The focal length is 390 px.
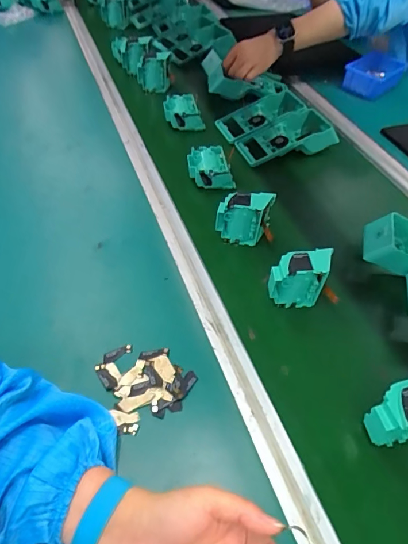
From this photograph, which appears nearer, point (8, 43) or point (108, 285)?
point (108, 285)

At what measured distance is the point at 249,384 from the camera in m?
0.446

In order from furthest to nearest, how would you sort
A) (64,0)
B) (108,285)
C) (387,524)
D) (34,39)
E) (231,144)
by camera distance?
(64,0) > (34,39) > (231,144) > (108,285) > (387,524)

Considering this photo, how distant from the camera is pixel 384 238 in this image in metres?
0.551

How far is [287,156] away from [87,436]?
58.5 centimetres

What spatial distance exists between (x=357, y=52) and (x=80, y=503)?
1184 millimetres

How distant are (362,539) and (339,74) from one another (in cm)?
93.4

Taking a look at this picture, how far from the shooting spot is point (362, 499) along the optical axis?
1.272 feet

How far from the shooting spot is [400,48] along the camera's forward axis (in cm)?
102.7

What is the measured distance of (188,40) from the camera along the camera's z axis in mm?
1013

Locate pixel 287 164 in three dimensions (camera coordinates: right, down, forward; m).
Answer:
(0.155, -0.200, 0.729)

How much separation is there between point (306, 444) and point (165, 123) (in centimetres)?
65.3

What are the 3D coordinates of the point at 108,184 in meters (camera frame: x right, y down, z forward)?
(-0.159, -0.147, 0.654)

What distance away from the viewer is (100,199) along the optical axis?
2.066 ft

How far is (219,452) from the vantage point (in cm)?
40.2

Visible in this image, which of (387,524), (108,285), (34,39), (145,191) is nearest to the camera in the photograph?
(387,524)

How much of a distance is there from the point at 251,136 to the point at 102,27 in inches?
27.67

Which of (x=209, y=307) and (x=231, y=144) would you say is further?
(x=231, y=144)

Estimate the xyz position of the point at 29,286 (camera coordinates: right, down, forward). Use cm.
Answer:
(-24.1, 2.0, 53.9)

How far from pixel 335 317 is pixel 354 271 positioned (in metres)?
0.095

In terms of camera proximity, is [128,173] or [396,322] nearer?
[396,322]

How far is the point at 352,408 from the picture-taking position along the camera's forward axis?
43.4cm

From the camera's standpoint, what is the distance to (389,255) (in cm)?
53.2
